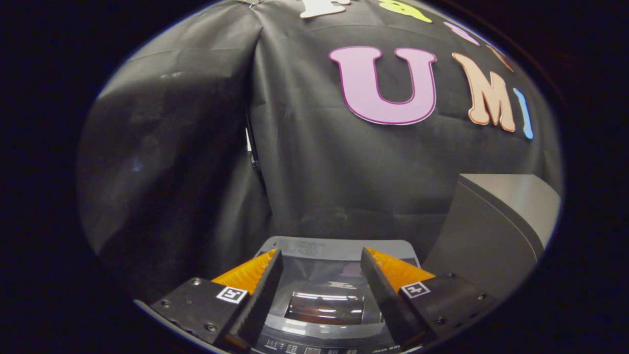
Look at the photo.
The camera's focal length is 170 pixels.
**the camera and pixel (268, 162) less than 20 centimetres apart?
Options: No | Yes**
No

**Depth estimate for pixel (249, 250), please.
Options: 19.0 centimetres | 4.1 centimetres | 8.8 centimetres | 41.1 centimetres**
41.1 centimetres

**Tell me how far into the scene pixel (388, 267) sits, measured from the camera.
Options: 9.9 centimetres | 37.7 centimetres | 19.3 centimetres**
9.9 centimetres

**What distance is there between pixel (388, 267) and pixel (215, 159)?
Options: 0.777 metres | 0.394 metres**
0.394 metres

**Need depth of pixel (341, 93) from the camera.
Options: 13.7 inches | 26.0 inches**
13.7 inches

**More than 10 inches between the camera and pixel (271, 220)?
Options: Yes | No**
Yes

